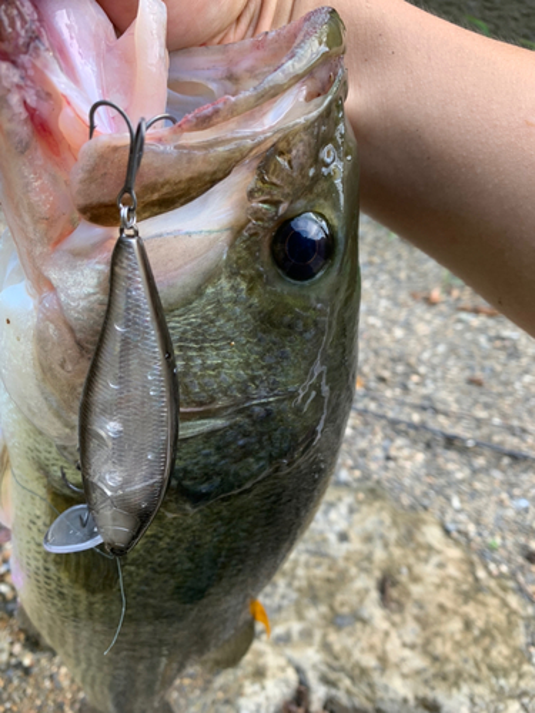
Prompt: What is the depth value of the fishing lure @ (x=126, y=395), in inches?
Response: 8.0

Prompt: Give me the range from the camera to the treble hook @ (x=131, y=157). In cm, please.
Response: 19.9

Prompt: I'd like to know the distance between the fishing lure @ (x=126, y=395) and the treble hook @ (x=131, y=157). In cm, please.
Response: 5.0

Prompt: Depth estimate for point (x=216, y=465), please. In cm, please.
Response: 26.6

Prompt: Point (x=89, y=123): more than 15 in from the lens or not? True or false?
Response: false

